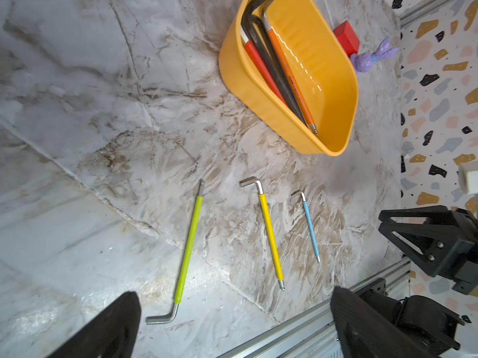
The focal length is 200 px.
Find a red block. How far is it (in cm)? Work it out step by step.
Location: (344, 31)
Edge pixels: (339, 25), (355, 52)
Span in pixels = √((355 - 339)² + (52 - 25)²) = 31 px
Actual span ≈ 6.0 cm
Distance from the camera = focal length × actual span / span in pixels = 200 × 6.0 / 31 = 38.7 cm
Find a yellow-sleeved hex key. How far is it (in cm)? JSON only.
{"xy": [252, 180], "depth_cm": 30.0}
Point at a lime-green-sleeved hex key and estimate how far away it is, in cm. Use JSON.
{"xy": [154, 319], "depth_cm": 22.9}
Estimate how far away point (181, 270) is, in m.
0.243
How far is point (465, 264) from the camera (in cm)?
23.5
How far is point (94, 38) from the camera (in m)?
0.198
